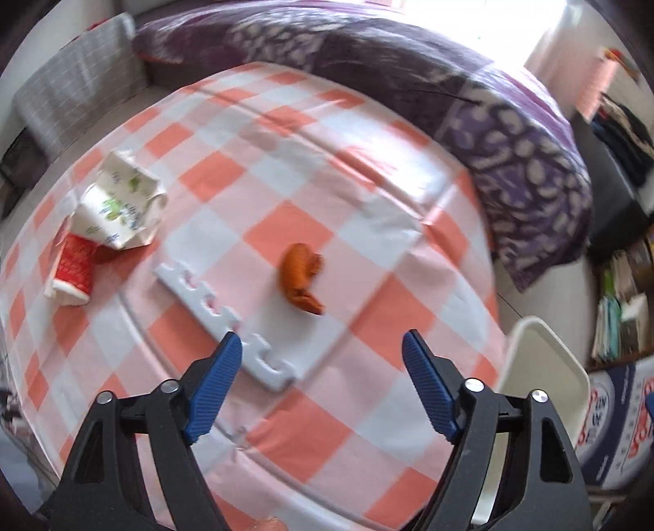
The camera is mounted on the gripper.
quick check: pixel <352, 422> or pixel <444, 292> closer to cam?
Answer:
pixel <352, 422>
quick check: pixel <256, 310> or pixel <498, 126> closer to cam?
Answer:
pixel <256, 310>
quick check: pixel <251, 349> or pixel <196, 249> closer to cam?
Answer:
pixel <251, 349>
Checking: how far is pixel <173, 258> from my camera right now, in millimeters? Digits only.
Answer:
193
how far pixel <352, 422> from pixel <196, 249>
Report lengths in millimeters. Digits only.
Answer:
188
